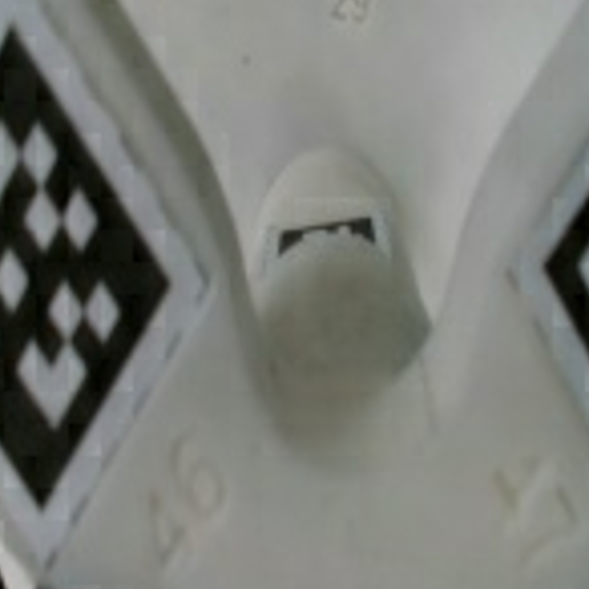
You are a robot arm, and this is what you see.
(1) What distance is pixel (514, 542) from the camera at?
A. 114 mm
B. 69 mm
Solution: B
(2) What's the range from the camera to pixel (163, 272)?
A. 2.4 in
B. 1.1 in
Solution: A
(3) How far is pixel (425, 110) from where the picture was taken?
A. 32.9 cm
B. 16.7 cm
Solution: B
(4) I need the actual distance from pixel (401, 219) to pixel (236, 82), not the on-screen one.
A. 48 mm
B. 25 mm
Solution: A
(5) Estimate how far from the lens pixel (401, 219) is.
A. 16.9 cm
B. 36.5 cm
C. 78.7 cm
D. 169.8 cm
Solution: A
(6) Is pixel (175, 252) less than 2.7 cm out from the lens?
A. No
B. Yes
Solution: A
